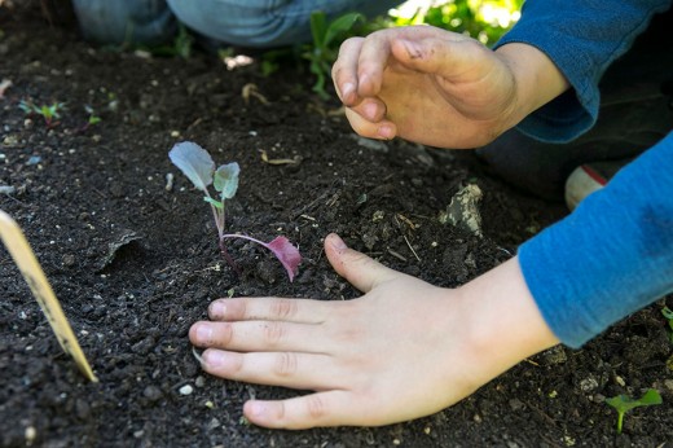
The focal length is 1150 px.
the small rock at 465,210 span across (centimetres): 2.7
max dimension of the seedling at 225,190 (centimetres): 9.7
the small rock at 465,210 depth value (centimetres): 69.5
range the seedling at 225,190 to the small rock at 465,210 (centimetres): 15.6
the seedling at 225,190 camera depth (centimetres): 62.3
